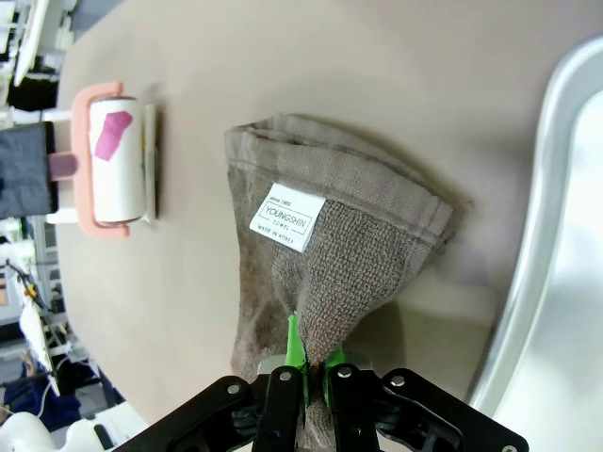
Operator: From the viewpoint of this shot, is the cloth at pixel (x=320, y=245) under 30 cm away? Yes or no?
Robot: Yes.
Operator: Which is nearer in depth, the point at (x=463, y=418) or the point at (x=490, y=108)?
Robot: The point at (x=463, y=418).
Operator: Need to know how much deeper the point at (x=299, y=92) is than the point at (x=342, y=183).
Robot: Approx. 5.5 cm.
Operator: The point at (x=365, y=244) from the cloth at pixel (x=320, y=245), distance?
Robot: Approx. 1.8 cm.
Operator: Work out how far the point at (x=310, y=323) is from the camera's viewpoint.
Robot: Approx. 12.3 cm.
